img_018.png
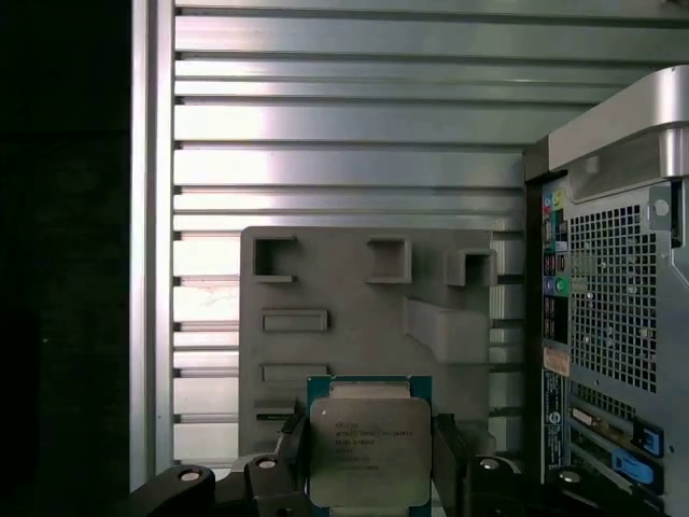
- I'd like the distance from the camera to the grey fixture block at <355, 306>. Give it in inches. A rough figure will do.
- 15 inches.
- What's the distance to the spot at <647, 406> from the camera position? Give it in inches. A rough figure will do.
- 10 inches.
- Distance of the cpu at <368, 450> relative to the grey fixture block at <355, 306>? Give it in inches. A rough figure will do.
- 9 inches.
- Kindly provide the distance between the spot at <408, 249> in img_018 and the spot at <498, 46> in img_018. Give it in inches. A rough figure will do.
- 8 inches.
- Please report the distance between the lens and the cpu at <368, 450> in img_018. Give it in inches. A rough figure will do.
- 6 inches.
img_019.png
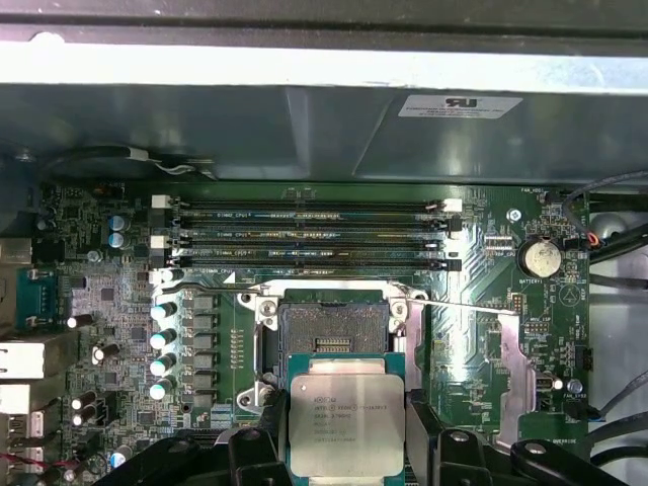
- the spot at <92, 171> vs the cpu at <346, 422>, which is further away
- The spot at <92, 171>.
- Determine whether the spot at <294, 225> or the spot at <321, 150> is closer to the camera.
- The spot at <321, 150>.
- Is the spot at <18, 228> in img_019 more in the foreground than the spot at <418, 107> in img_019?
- No.
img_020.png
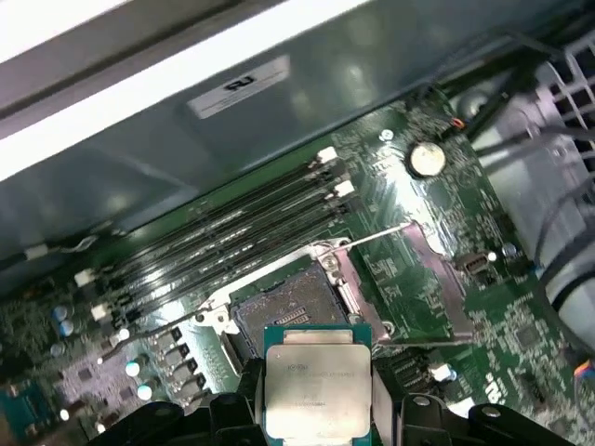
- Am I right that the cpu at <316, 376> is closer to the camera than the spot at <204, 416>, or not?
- No.
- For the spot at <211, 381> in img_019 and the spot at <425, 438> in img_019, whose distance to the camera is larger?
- The spot at <211, 381> in img_019.
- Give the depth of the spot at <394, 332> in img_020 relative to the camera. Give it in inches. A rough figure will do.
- 9 inches.
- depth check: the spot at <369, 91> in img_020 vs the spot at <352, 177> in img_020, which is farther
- The spot at <352, 177> in img_020.
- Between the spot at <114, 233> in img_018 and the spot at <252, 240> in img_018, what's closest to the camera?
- The spot at <252, 240> in img_018.
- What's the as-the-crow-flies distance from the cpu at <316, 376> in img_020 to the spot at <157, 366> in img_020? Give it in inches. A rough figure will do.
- 4 inches.
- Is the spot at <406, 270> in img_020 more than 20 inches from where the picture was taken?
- No.
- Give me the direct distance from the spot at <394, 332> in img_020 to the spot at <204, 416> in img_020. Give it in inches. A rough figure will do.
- 6 inches.
